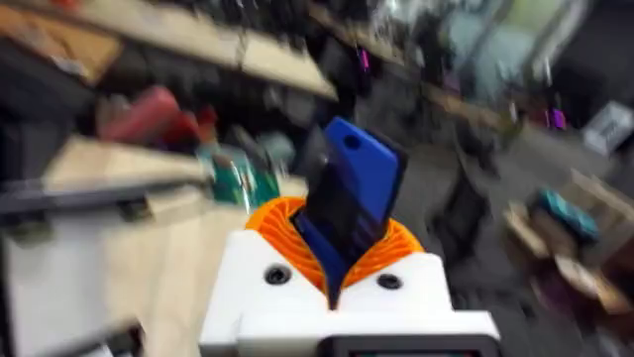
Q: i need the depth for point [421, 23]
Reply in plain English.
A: It's roughly 4.55 meters from the lens.
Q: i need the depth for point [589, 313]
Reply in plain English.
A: 2.55 meters, roughly.
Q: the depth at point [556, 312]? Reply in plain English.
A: 2.57 meters, roughly.
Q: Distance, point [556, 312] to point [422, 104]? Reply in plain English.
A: Looks like 2.72 meters.
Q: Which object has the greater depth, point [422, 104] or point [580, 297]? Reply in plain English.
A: Point [422, 104] is further.
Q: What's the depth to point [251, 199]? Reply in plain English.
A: Roughly 0.88 meters from the viewpoint.
